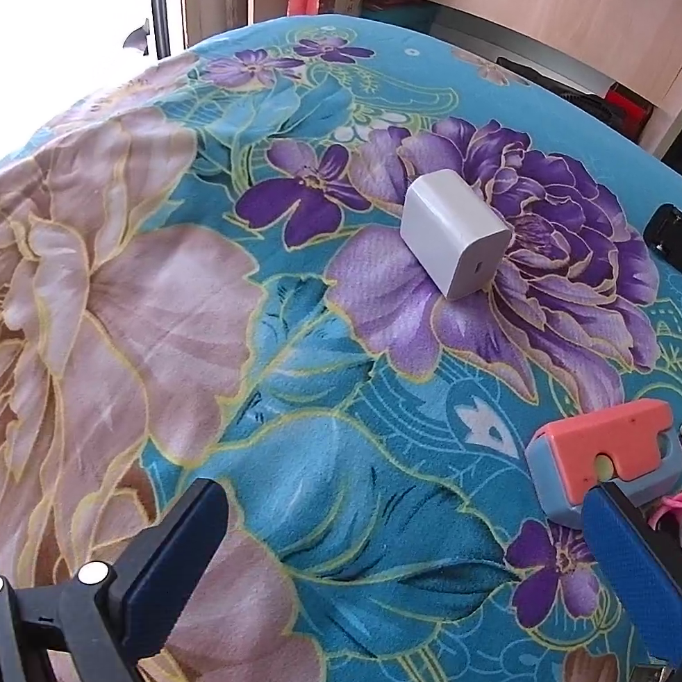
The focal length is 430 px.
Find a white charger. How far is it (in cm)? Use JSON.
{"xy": [453, 233], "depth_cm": 16.1}
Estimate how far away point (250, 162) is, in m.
0.19
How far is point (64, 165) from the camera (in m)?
0.17
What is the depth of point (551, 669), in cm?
11.7
